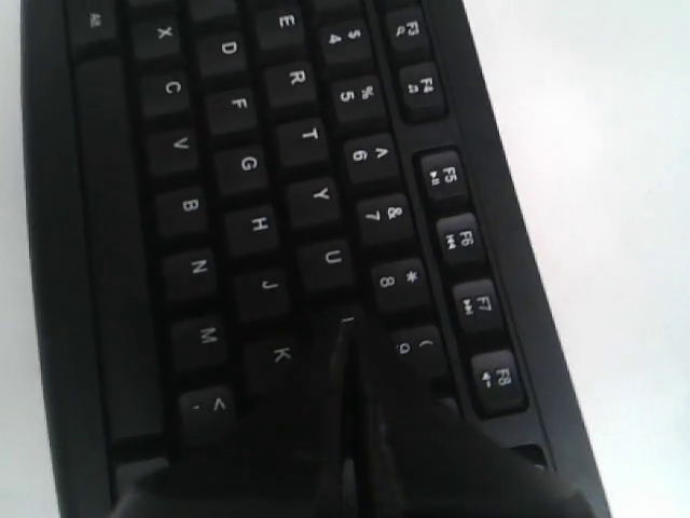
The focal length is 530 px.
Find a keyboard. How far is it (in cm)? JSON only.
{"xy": [254, 172], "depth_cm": 15.5}
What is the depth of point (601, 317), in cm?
15.9
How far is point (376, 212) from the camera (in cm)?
15.0
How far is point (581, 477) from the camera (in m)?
0.135
